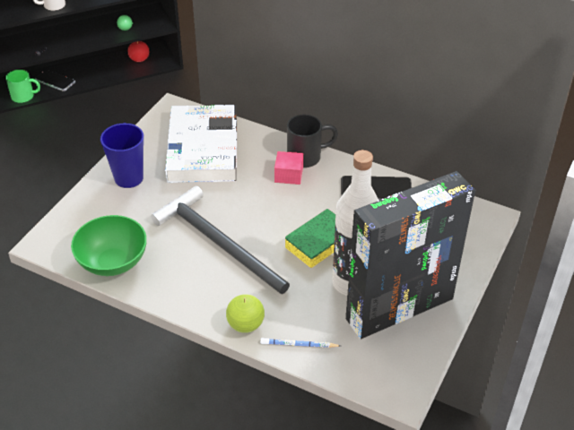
> I'm checking: point column 231, row 244 further than 3 feet from the camera? Yes or no?
Yes
> Measure how much further back the book at column 202, row 144 is relative to the pencil at column 298, row 343. I need it in feet. No need to be exact.
Around 1 foot
> The bowl at column 109, row 245 is how far from the camera (feet)? No need to be exact.
Around 6 feet
> Kindly provide the distance between the book at column 202, row 144 and the bowl at column 109, row 245. I need it in feet. No need to be exact.
Around 1 foot
> So how far is the hammer at column 217, row 236 from the pencil at column 298, row 343 (feet)? No need to be exact.
Around 1 foot
> How far is the hammer at column 217, row 236 from me, looking through this camera (feet)? No need to be exact.
Around 6 feet
> How far is point column 450, row 210 from where the picture was taken (feet)? No need to be exact.
Around 5 feet
> What's the distance to point column 429, row 113 from the camera position (feet)? No need to be exact.
Around 6 feet
